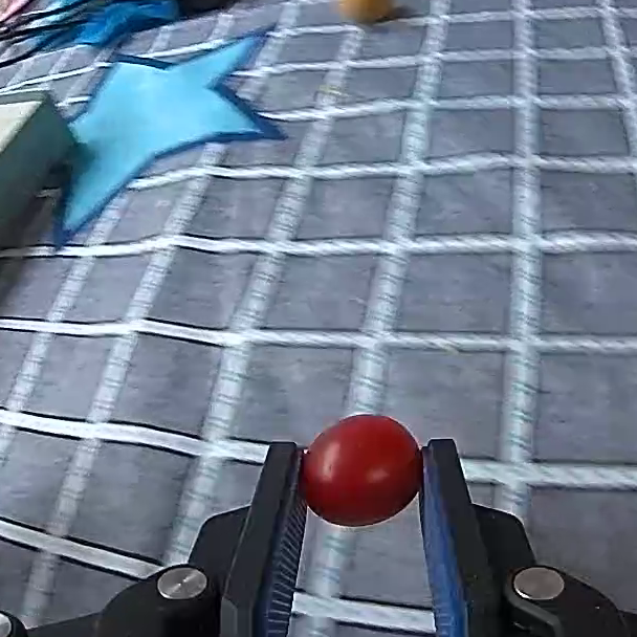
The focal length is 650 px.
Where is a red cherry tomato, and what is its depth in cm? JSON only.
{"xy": [360, 468], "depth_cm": 11.1}
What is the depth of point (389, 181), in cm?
23.2
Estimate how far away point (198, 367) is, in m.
0.196
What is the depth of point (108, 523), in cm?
16.7
